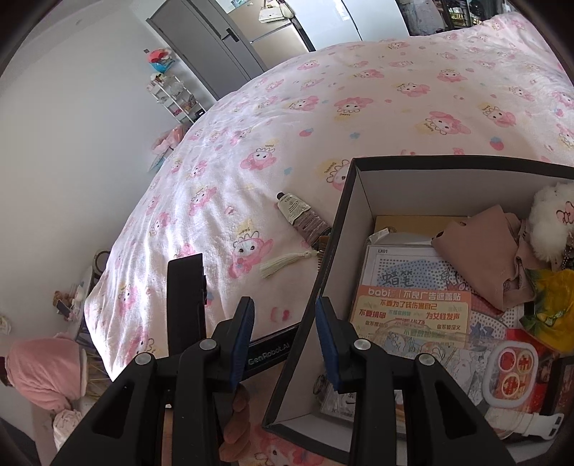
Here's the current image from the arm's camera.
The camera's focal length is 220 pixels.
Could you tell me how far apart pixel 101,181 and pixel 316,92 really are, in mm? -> 2024 mm or so.
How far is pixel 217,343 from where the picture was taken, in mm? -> The depth is 77 mm.
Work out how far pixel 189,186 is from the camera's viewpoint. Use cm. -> Somewhere near 54.3 cm.
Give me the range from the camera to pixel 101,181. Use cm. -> I'd estimate 146.6 cm.
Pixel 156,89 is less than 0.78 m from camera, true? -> no
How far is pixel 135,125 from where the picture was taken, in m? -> It's about 1.612 m away.
